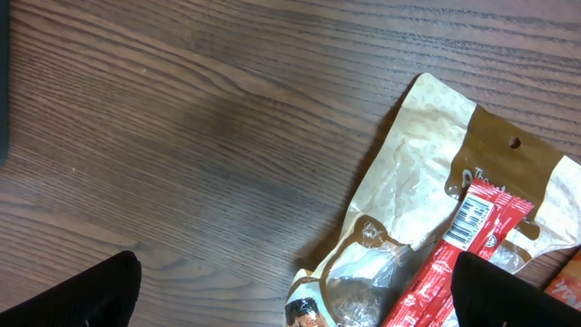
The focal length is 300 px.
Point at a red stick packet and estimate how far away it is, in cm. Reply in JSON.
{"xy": [493, 210], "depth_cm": 17.0}
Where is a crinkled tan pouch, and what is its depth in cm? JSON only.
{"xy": [452, 144], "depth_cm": 18.1}
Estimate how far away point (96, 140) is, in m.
0.224
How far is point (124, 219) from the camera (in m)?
0.242
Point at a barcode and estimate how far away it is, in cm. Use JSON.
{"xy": [473, 213], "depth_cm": 17.2}
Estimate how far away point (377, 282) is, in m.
0.214
